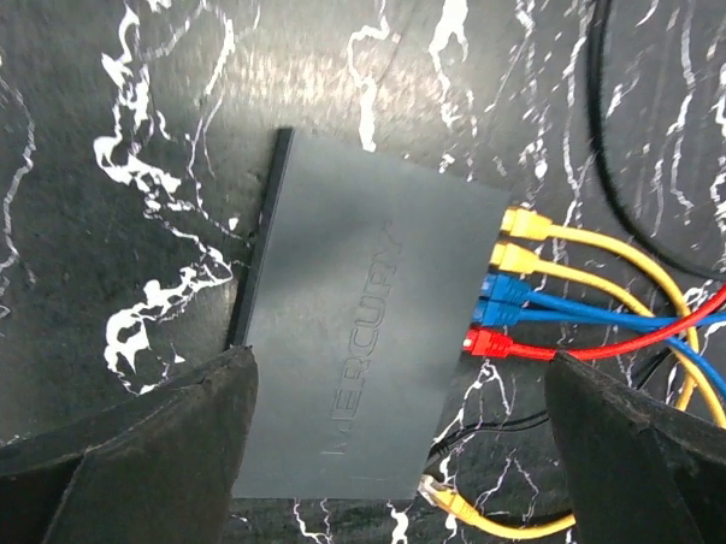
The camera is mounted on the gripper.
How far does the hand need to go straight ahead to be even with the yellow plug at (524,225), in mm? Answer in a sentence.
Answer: Counting only the direction the gripper points, the yellow plug at (524,225) is ahead of the jaw tips by 102 mm.
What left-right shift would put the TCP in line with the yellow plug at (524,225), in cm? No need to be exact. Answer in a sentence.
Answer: Taken left-right from the claw, the yellow plug at (524,225) is located 6 cm right.
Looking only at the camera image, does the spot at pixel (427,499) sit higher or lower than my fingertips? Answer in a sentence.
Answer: The spot at pixel (427,499) is lower in the camera image.
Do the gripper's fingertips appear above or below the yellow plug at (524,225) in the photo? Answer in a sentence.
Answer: The gripper's fingertips appear below the yellow plug at (524,225) in the photo.
